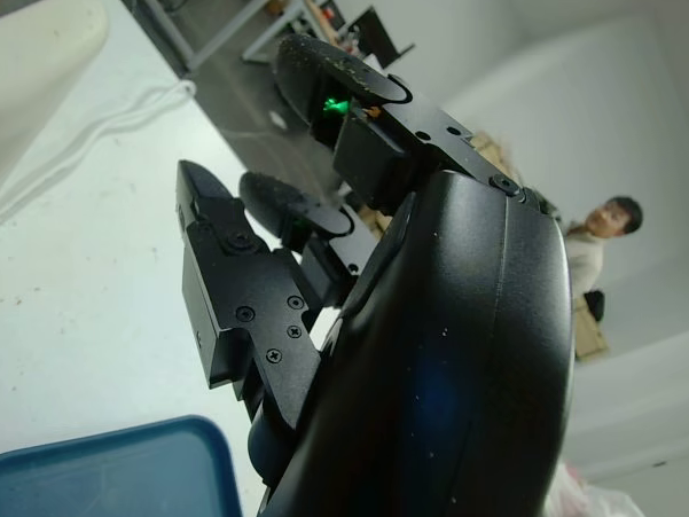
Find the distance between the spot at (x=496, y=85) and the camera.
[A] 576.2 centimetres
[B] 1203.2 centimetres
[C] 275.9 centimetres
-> C
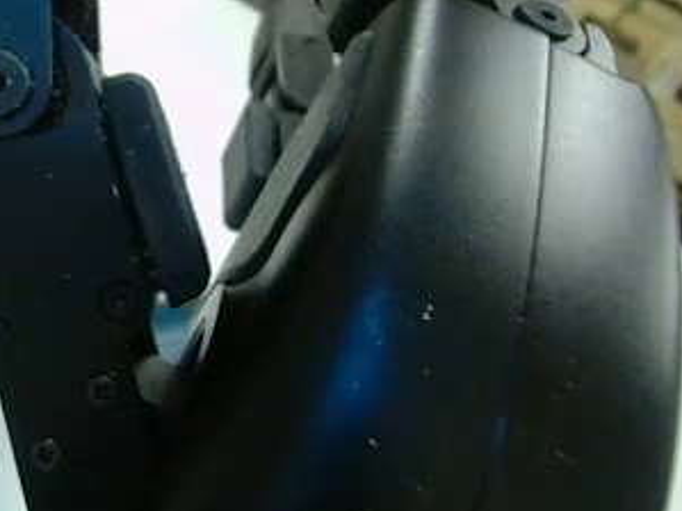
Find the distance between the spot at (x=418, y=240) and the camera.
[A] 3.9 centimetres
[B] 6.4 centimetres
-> B
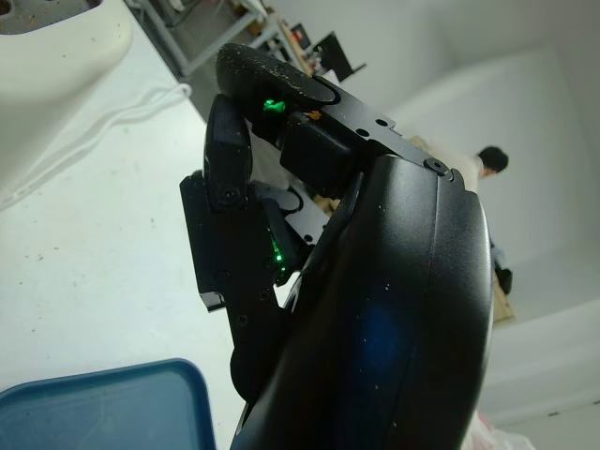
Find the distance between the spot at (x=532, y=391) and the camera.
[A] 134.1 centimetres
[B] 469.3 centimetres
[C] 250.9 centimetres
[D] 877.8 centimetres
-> C
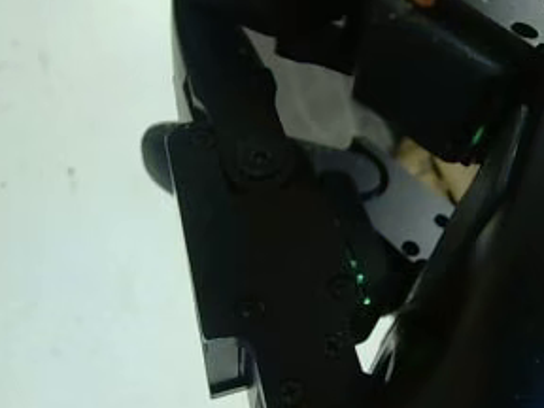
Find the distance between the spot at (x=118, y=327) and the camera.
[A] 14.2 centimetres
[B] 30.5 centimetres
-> B
